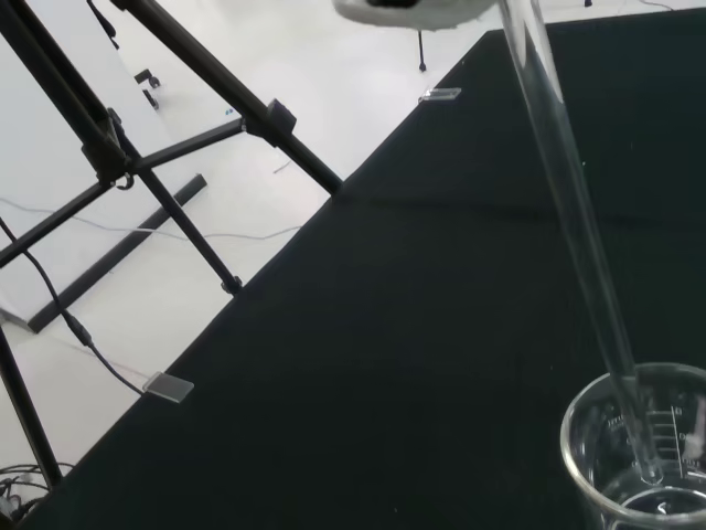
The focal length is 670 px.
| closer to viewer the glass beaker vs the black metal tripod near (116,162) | glass beaker |
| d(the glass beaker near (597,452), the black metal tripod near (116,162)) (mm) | 567 |
